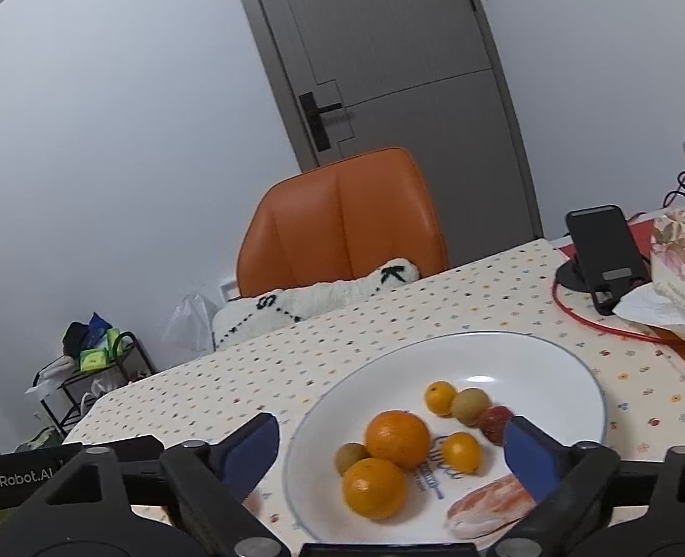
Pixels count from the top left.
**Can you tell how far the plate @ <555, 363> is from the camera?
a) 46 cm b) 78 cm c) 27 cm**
c

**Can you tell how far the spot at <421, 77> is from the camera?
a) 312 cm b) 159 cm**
b

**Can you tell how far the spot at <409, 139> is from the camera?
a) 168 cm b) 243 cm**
a

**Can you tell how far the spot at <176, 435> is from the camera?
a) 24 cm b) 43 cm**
b

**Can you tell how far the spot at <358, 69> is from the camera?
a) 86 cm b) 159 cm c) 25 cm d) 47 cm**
b

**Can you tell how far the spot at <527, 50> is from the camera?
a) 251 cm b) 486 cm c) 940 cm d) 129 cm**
d

